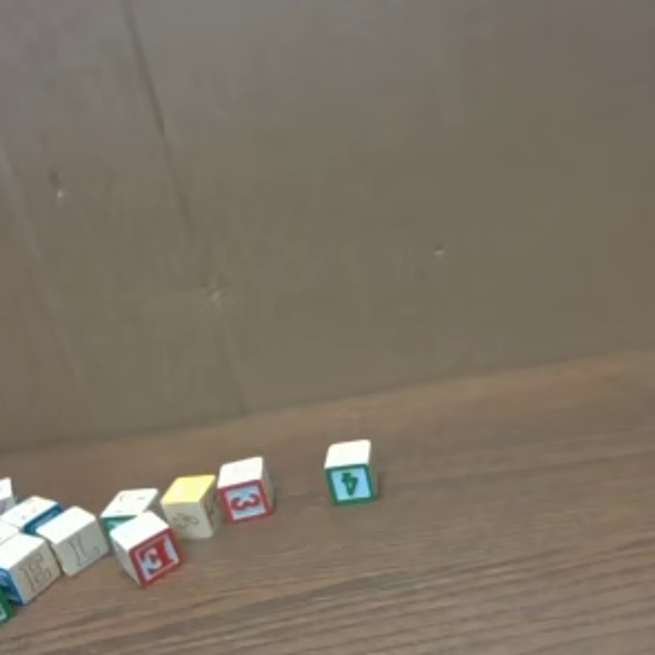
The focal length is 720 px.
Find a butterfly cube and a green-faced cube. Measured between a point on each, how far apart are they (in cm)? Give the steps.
Butterfly cube: at (143, 540), depth ≈ 43.8 cm
Green-faced cube: at (349, 476), depth ≈ 47.6 cm
Offset in the image plane ≈ 12.9 cm
Depth offset = 47.6 − 43.8 = 3.8 cm
Distance = √(offset in the image plane² + depth offset²) = √(12.9² + 3.8²) = 13.4 cm
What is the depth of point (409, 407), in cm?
59.8
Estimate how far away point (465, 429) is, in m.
0.546
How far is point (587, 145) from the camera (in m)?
0.549
